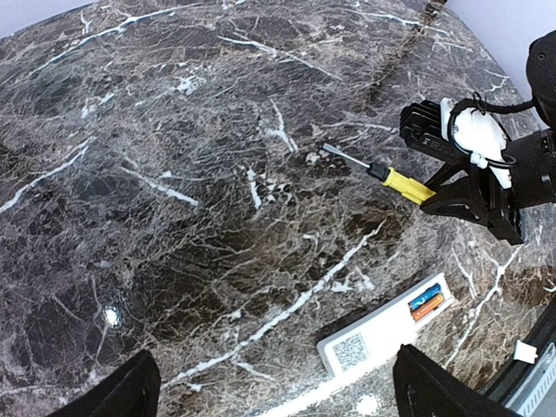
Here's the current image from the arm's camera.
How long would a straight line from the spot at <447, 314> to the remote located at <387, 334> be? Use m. 0.099 meters
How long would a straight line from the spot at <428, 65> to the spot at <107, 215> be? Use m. 0.509 meters
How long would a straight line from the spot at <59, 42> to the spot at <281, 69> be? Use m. 0.312 meters
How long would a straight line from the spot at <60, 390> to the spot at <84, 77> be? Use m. 0.331 meters
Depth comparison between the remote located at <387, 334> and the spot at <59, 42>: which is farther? the spot at <59, 42>
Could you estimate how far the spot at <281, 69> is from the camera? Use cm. 33.3 centimeters
